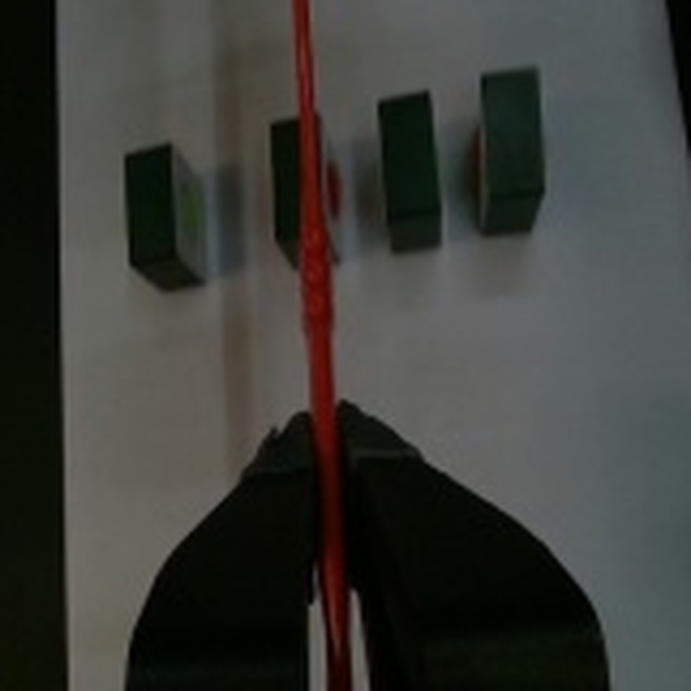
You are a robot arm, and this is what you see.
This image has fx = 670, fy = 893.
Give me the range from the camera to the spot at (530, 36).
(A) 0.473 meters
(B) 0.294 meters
B
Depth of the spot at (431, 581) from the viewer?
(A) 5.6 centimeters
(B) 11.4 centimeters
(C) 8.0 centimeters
C
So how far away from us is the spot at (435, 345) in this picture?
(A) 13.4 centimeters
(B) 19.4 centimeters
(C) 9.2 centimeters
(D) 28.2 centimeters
D
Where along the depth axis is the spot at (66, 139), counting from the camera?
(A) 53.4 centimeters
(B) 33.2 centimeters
B
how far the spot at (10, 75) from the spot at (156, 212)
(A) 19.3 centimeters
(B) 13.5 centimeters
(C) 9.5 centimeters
B
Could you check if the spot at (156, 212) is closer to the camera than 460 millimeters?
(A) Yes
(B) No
A
